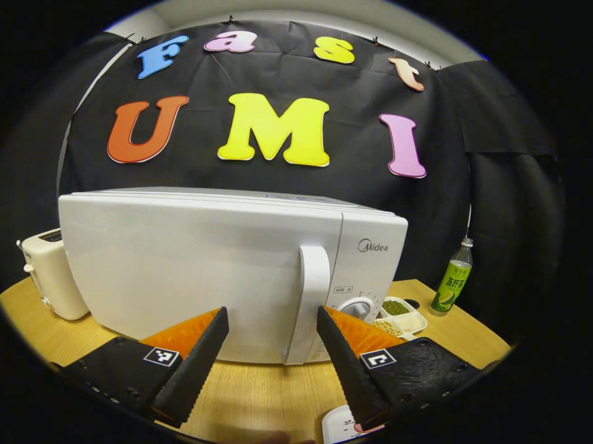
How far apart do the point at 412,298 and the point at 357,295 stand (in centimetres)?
37.9

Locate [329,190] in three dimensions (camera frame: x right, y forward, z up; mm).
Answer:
(101, 583, 107)

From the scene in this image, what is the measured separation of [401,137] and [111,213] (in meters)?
0.790

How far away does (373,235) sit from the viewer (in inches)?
6.05

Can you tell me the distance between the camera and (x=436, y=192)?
2.026 feet

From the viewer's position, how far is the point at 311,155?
56.9cm

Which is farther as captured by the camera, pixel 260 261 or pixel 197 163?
pixel 197 163

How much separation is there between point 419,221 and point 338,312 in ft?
2.121

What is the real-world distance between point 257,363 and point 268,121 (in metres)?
0.670

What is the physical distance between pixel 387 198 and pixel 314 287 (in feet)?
1.826

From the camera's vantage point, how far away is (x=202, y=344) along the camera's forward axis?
82mm

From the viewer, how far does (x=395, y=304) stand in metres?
0.370

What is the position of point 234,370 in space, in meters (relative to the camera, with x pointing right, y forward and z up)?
(-0.073, 0.173, -0.216)

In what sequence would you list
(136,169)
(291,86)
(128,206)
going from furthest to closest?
(291,86) > (136,169) > (128,206)

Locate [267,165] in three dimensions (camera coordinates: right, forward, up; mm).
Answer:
(-82, 555, 189)

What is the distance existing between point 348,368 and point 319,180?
0.558 metres

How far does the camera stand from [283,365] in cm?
19.6

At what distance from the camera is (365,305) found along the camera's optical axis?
16.6cm

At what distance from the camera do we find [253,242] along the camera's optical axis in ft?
0.459

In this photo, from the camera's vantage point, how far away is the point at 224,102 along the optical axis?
50.2 centimetres

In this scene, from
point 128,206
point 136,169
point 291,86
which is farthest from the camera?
point 291,86

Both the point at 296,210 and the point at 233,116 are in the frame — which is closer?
the point at 296,210

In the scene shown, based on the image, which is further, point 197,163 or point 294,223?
point 197,163
